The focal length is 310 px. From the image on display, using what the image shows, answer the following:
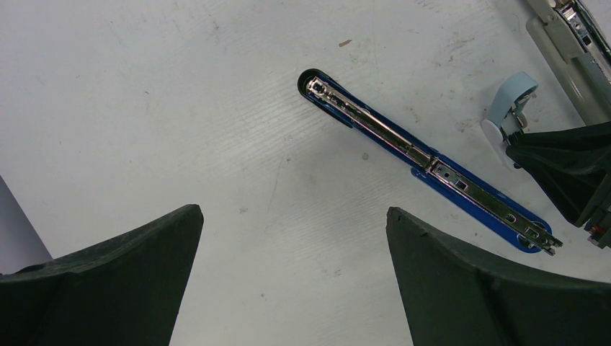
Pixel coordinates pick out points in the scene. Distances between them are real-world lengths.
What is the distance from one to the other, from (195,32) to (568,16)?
32.8cm

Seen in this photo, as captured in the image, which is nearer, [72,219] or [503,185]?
[503,185]

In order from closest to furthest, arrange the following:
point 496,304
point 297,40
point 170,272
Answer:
point 496,304
point 170,272
point 297,40

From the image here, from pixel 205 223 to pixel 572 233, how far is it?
376 mm

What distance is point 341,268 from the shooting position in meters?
0.332

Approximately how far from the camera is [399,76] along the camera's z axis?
0.297m

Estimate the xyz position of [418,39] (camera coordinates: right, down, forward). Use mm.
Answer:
(108, -129, 290)

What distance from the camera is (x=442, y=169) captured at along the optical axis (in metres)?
0.283

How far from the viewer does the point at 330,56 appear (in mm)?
298

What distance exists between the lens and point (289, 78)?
304 mm

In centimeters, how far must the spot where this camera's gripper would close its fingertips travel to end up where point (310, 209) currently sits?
17.6

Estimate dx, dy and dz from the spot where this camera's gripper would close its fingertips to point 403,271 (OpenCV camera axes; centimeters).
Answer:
(4.5, 2.1, -2.6)

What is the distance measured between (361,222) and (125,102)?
0.896ft

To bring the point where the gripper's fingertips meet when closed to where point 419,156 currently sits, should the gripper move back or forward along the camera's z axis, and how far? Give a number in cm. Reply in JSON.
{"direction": "forward", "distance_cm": 13.4}

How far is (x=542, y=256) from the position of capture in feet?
1.034

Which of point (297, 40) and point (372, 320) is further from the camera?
point (372, 320)

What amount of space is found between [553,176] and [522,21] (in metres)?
0.149

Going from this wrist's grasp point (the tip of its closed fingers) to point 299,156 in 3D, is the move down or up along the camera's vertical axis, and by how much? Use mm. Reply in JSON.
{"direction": "up", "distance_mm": 37}

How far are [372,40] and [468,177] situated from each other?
0.511ft

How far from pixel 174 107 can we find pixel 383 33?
8.58 inches

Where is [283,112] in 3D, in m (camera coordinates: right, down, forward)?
(-0.020, -0.064, 0.309)

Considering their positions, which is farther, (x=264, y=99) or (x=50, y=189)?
(x=50, y=189)

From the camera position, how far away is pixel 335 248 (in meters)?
0.329

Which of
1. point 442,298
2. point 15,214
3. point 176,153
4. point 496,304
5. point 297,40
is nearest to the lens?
point 496,304

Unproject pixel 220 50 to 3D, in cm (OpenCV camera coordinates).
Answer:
(-8.2, -12.3, 30.4)

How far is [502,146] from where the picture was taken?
0.958ft

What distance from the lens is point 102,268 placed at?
77 mm
